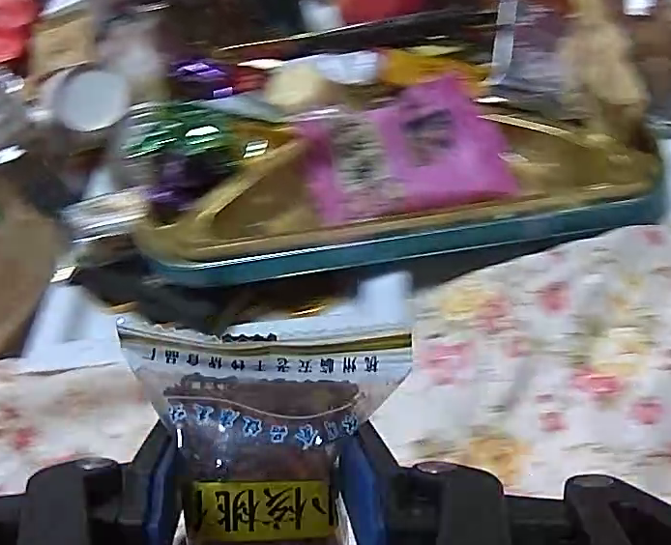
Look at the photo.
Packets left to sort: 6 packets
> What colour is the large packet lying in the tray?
The large packet in the tray is pink.
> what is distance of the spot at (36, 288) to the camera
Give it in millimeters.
~451 mm
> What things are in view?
There is a clear snack packet in a gripper, a tray holding wrapped items, a floral cloth and some blurry clutter behind.
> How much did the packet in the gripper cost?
Can't tell from the photo.
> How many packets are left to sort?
There are 6 packets left to sort.
